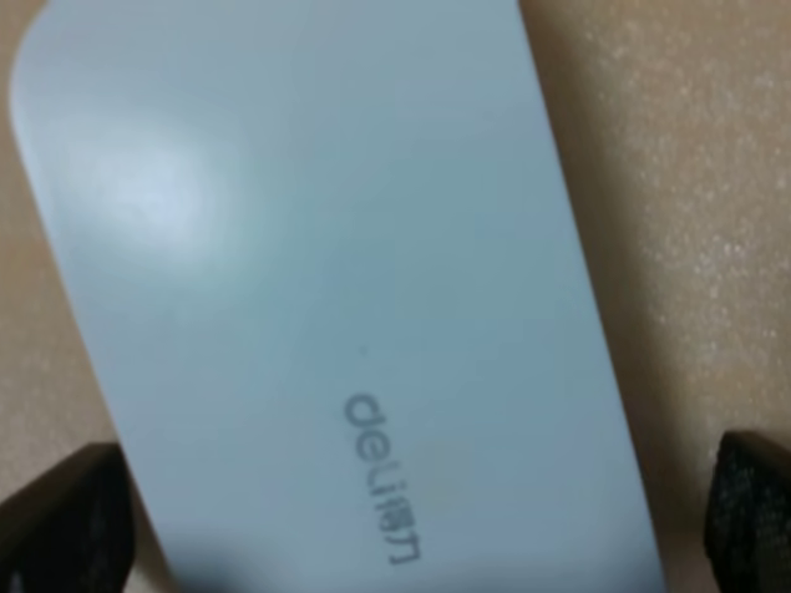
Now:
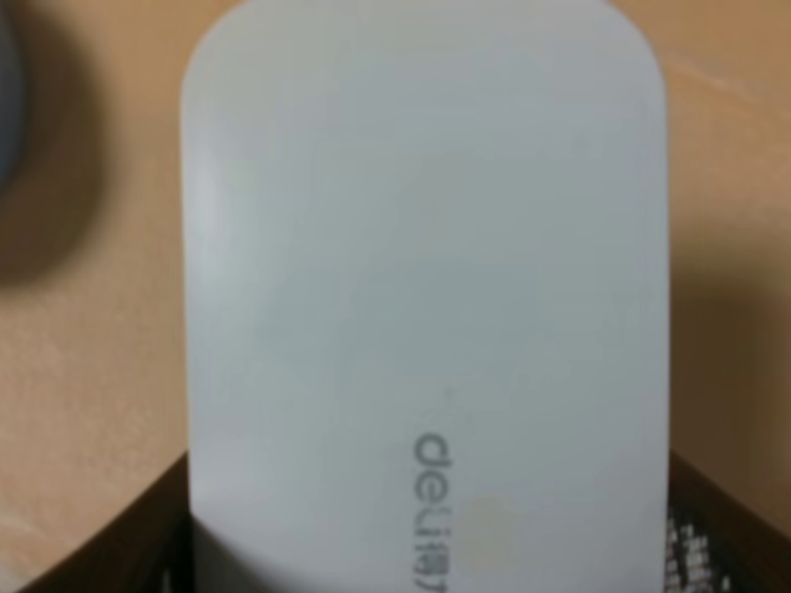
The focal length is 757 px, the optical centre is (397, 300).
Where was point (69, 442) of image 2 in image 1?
out of view
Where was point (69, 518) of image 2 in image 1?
out of view
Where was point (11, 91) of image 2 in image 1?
out of view
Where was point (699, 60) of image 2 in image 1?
out of view
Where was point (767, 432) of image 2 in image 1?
out of view
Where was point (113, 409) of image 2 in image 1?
out of view
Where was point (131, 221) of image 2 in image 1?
out of view
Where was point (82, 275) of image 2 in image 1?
out of view
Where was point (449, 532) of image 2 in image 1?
moved
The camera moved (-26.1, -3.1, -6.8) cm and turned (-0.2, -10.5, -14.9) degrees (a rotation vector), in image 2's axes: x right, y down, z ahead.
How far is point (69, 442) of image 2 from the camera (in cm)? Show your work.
Match in image 1: out of view, so can't triangulate
Estimated depth ≈ 27.8 cm
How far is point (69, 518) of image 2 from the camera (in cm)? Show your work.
Match in image 1: out of view, so can't triangulate
Estimated depth ≈ 28.3 cm
